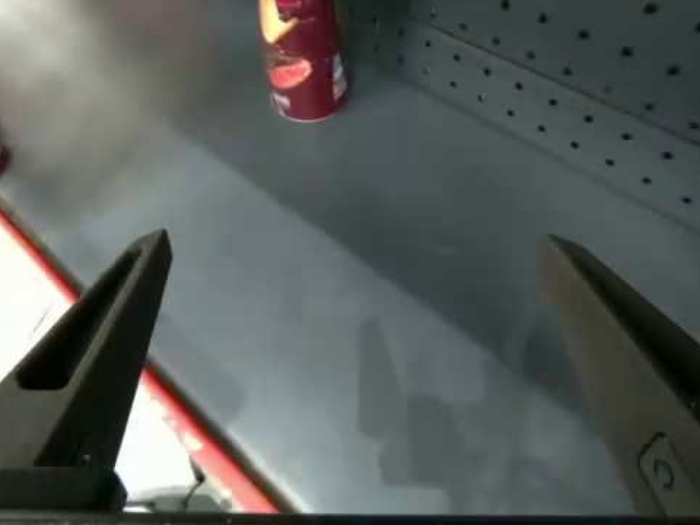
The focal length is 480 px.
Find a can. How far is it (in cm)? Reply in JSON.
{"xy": [306, 75], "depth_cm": 36.0}
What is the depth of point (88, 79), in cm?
47.5
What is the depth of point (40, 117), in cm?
45.4
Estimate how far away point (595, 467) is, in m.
0.261
